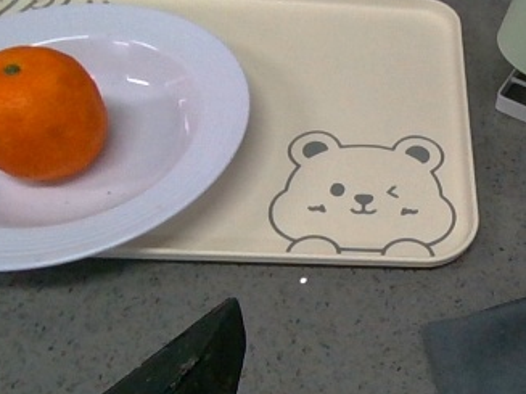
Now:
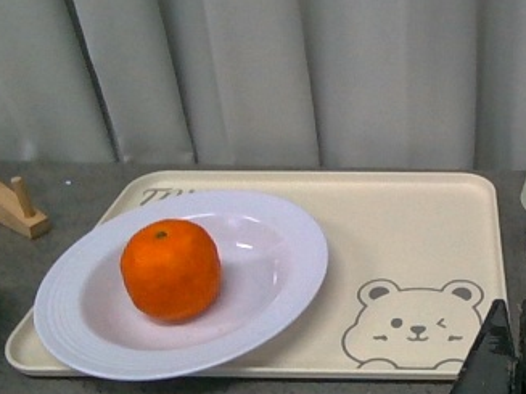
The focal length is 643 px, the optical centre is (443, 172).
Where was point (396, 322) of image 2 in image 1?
[337, 189]
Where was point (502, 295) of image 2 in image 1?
[467, 159]
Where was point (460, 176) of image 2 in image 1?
[417, 0]
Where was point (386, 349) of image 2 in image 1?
[325, 224]
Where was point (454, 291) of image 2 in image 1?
[408, 151]
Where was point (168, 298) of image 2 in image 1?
[30, 155]
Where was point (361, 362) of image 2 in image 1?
[293, 240]
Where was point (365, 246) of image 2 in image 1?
[298, 86]
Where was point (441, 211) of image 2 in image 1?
[392, 44]
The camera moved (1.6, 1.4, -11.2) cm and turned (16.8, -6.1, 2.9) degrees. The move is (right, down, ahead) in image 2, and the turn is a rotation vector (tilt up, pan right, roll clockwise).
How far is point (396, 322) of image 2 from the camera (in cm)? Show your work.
Same point in image 1: (337, 189)
Lens distortion: small
Corrected for the turn = (337, 189) rotated by (-16.8, 6.1, -2.9) degrees = (409, 387)
Disparity in y = 387 - 322 = 65 px
Pixels from centre = 387 - 172 = 215 px
Depth = (focal length × move down - pixels from centre × move ahead) / disparity = (643 × 1.4 - 215 × (-11.2)) / 65 = (900.2 - (-2408)) / 65 = 3308.2 / 65 = 50.9 cm
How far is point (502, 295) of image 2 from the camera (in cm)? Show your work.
Same point in image 1: (467, 159)
Lens distortion: small
Corrected for the turn = (467, 159) rotated by (-16.8, 6.1, -2.9) degrees = (543, 350)
Disparity in y = 350 - 295 = 55 px
Pixels from centre = 350 - 172 = 178 px
Depth = (focal length × move down - pixels from centre × move ahead) / disparity = (643 × 1.4 - 178 × (-11.2)) / 55 = (900.2 - (-1993.6)) / 55 = 2893.8 / 55 = 52.6 cm
